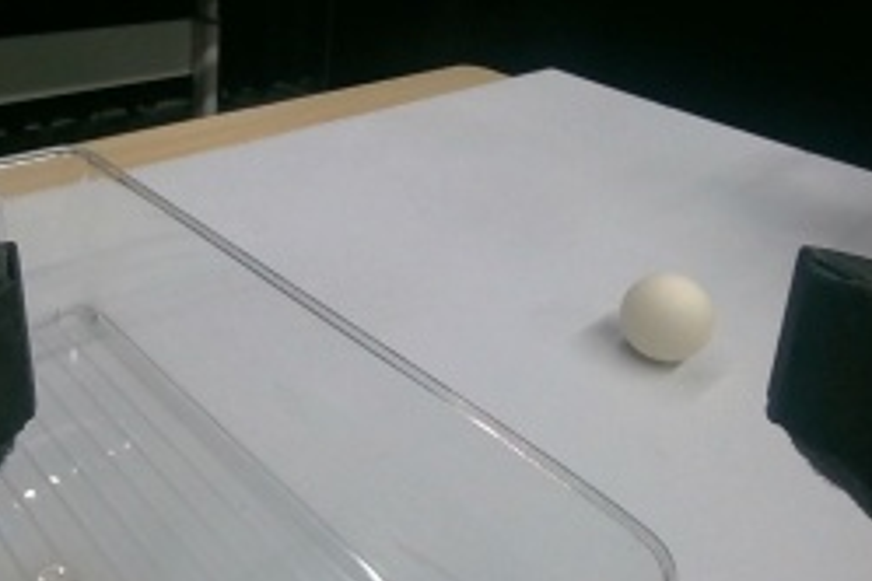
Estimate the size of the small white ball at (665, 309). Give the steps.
True size ≈ 4.1 cm
Edges: (665, 274), (665, 365)
Apparent size = 365 - 274 = 91 px
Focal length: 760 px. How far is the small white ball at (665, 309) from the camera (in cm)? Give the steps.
Distance from the camera = focal length · true size / apparent size = 760 · 4.1 / 91 = 34.2 cm
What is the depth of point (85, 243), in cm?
32.5
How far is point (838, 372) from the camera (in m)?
0.07
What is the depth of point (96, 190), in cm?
30.6
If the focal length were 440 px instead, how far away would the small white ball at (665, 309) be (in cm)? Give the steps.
Distance from the camera = focal length · true size / apparent size = 440 · 4.1 / 91 = 19.8 cm
